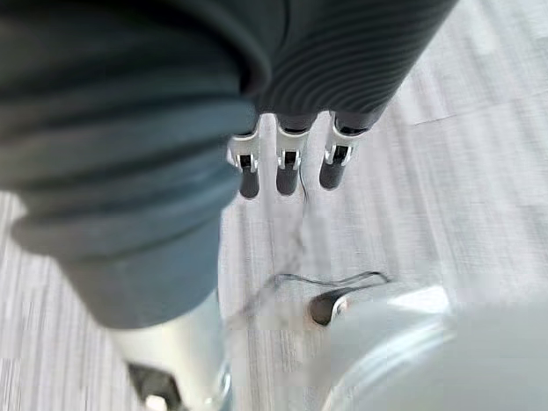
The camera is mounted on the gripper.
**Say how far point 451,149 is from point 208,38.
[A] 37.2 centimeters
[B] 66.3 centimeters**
B

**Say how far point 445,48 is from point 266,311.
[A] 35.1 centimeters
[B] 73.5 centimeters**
B

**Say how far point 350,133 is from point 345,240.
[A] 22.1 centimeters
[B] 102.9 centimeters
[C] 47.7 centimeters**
C

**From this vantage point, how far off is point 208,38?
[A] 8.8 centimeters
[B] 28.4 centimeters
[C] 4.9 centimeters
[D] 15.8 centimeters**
C

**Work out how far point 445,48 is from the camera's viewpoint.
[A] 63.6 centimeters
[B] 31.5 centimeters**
A

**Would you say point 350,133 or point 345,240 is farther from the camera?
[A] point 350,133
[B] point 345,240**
B

